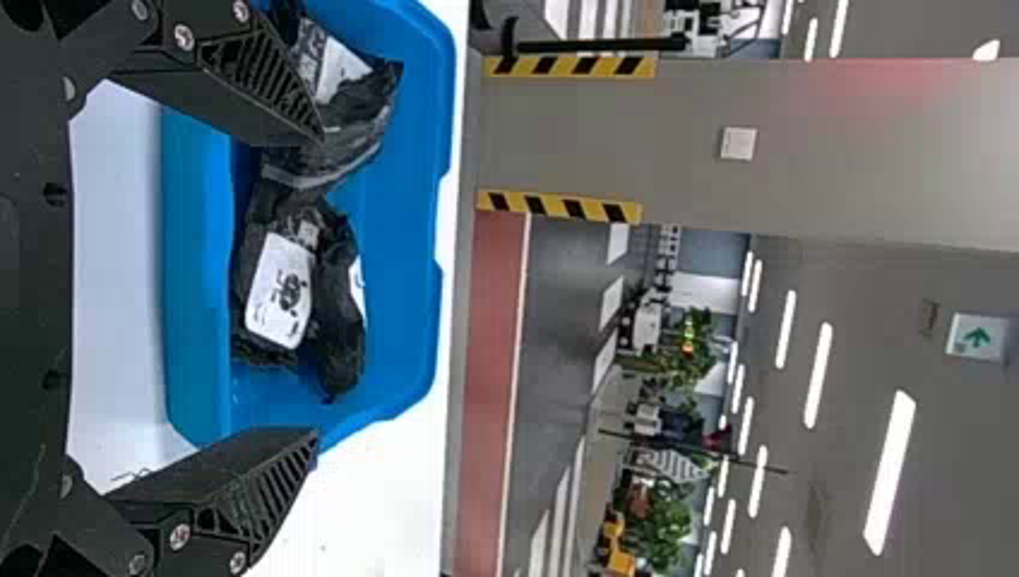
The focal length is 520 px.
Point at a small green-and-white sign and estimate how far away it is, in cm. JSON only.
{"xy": [979, 337], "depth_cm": 270.7}
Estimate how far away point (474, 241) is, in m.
2.746
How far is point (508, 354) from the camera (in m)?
3.518
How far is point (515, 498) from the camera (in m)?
4.052
